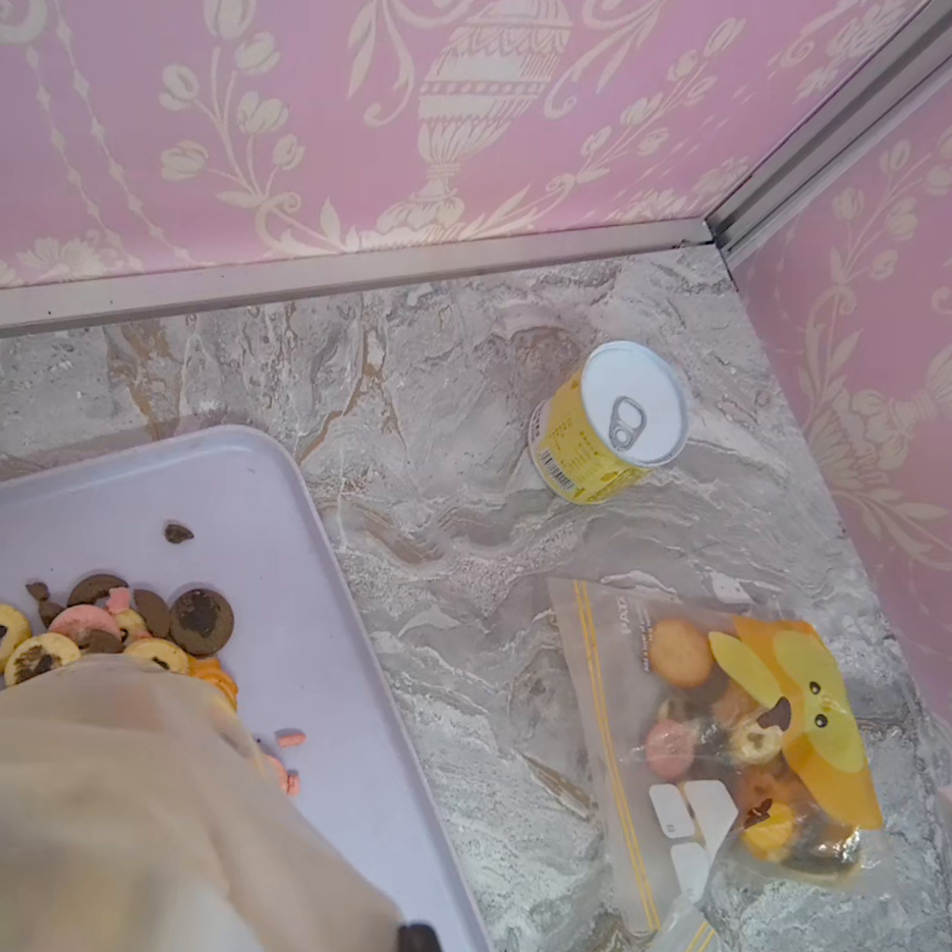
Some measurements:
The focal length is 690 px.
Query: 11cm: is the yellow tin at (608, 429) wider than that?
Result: no
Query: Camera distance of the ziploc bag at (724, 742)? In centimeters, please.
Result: around 40.2cm
